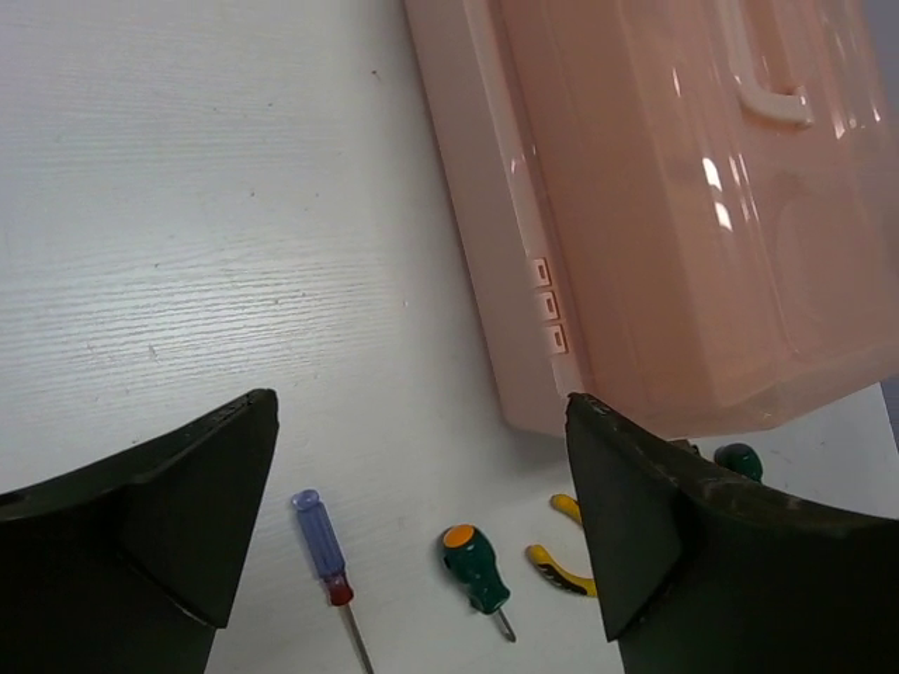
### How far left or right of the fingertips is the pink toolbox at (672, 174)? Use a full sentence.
Seen from the wrist camera, the pink toolbox is offset from the fingertips by 0.111 m to the right.

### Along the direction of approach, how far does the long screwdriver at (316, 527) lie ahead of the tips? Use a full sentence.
Depth-wise, along the approach, the long screwdriver at (316, 527) lies in front of the fingers by 0.044 m.

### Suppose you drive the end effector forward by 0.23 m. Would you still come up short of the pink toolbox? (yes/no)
No.

